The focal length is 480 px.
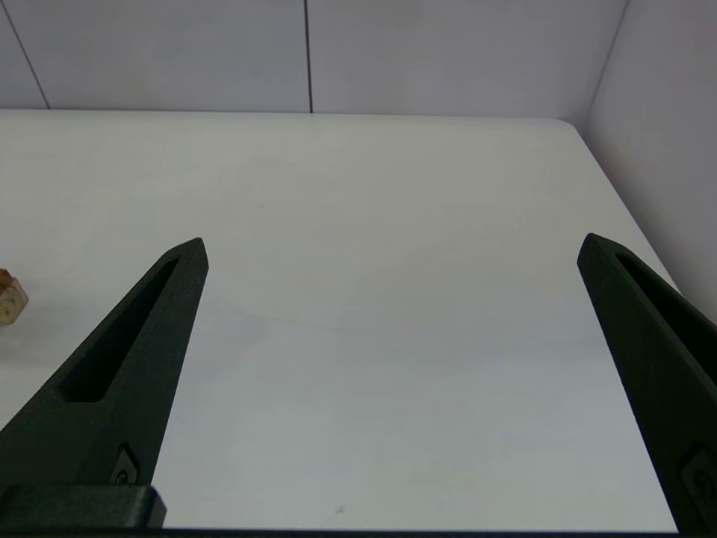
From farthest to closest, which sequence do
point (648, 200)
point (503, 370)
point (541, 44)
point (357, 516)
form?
1. point (541, 44)
2. point (648, 200)
3. point (503, 370)
4. point (357, 516)

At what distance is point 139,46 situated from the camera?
2.281ft

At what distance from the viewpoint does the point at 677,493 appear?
0.286ft

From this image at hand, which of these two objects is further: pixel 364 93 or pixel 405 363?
pixel 364 93

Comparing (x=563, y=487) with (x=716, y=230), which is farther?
(x=716, y=230)

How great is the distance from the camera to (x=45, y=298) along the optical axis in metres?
0.450

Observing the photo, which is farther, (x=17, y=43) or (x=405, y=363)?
(x=17, y=43)

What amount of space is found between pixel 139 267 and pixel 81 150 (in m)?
0.301

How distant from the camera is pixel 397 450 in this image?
0.343m

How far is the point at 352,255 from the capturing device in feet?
1.652

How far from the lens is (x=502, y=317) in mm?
441

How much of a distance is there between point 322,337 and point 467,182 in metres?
0.311

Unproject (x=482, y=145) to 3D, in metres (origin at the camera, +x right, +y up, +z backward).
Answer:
(0.178, 0.178, -0.697)

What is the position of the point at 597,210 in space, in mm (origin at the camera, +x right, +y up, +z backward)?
(282, 70, -577)

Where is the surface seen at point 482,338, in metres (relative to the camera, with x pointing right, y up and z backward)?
(0.107, -0.060, -0.424)

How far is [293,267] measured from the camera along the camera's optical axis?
490mm

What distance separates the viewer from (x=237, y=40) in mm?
689

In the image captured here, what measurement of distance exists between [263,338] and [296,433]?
0.321ft

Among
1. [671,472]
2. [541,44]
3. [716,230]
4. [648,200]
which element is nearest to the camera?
[671,472]

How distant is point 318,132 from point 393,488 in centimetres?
53.4

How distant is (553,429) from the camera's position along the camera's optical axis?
35.8cm

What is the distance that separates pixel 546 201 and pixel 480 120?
0.229 metres

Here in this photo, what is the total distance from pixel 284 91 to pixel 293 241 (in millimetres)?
330
